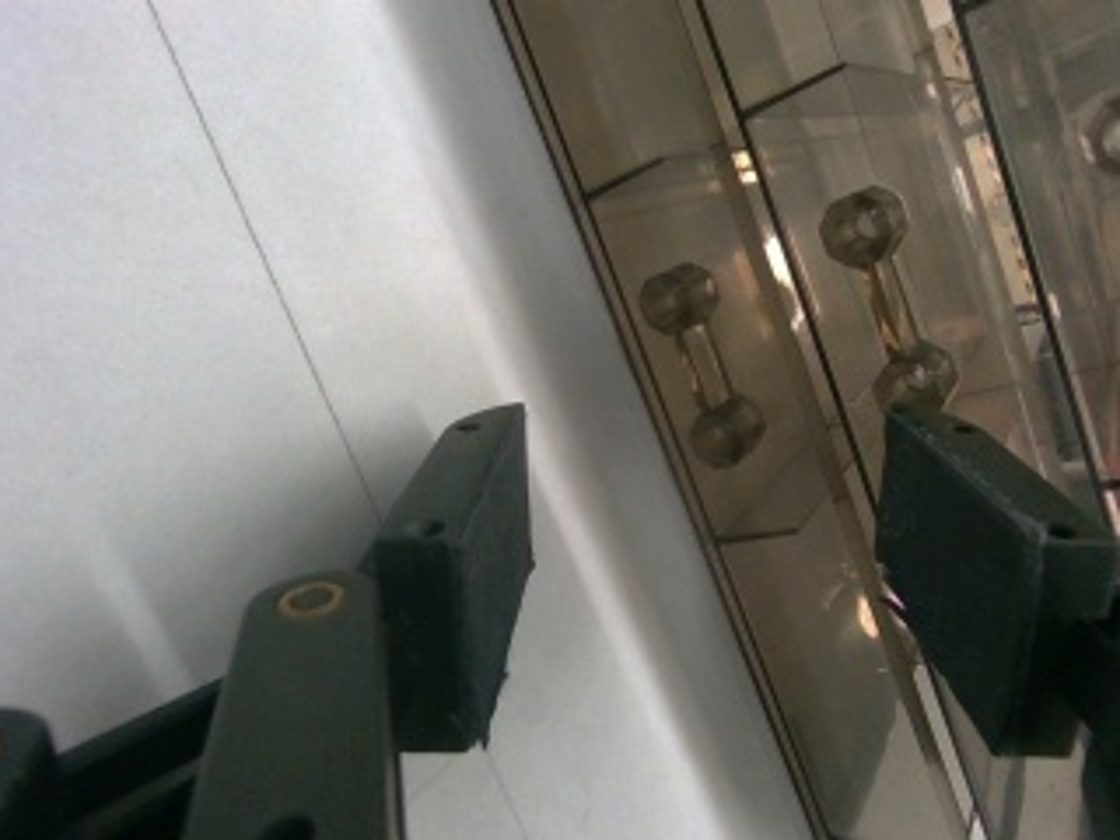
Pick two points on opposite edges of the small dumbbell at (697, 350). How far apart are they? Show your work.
Physical span ~ 3.5 cm
Edge pixels: (669, 271), (737, 459)
Span in the image = sqrt((737 - 669)**2 + (459 - 271)**2) = 200 px
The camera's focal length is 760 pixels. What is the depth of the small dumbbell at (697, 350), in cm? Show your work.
Distance from the camera = focal length * physical span / span in the image = 760 * 3.5 / 200 = 13.3 cm
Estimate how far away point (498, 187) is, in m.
0.129
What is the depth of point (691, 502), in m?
0.152
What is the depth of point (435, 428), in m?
0.109
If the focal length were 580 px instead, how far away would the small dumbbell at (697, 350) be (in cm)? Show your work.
Distance from the camera = focal length * physical span / span in the image = 580 * 3.5 / 200 = 10.2 cm
